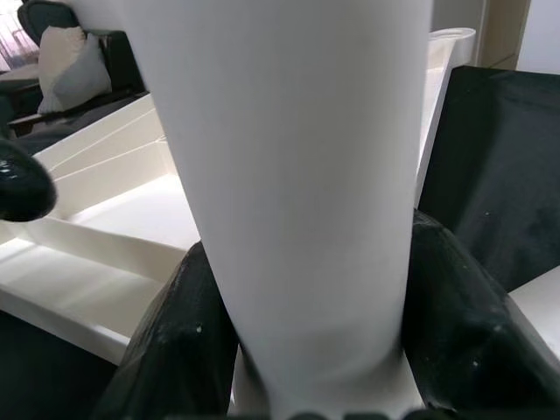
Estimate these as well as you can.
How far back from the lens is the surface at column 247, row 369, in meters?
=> Around 0.070 m
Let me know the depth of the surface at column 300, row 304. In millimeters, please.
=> Around 55 mm
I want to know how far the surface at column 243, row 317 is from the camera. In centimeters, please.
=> Around 6.1 cm
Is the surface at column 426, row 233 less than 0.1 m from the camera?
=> Yep
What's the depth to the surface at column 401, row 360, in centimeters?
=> Around 6.9 cm
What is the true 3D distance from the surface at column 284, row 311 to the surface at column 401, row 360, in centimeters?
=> Around 3.0 cm
